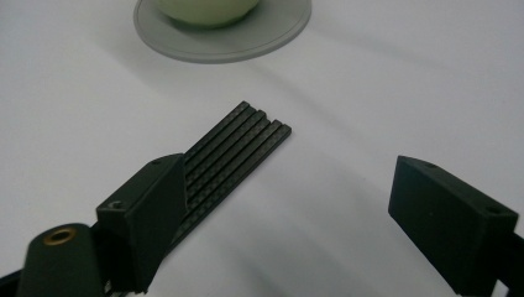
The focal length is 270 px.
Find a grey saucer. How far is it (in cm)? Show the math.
Pixel: (272, 25)
Endpoints: (137, 31), (300, 31)
Span in pixels = 300 − 137 = 163 px
Physical span ≈ 13.6 cm
Distance from the camera = focal length × physical span / span in pixels = 270 × 13.6 / 163 = 22.5 cm
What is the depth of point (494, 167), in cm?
15.3
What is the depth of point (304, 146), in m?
0.163
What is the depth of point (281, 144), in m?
0.165
